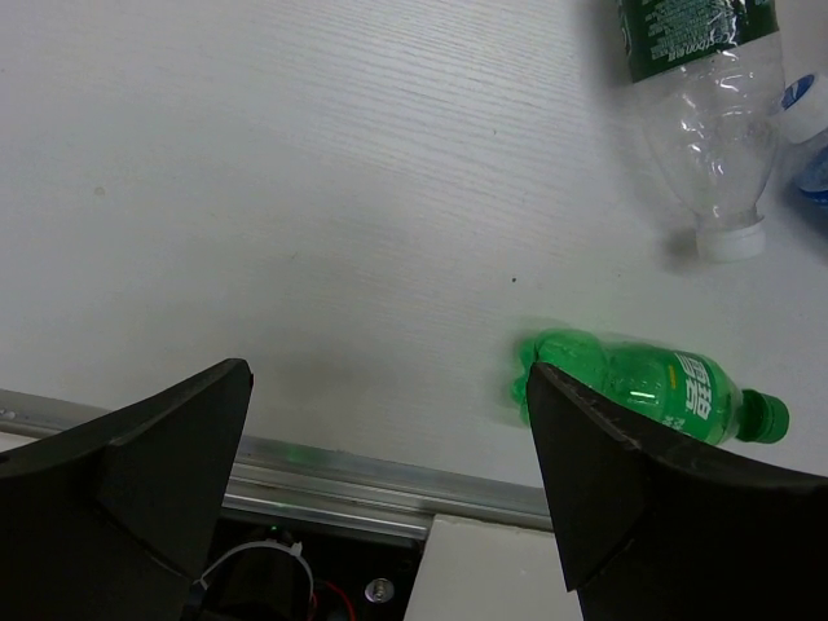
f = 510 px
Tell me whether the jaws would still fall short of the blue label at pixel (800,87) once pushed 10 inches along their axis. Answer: Nope
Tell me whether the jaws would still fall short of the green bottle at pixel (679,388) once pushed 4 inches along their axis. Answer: Nope
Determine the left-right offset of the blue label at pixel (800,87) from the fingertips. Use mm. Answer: That's 207 millimetres right.
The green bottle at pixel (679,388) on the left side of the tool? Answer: Nope
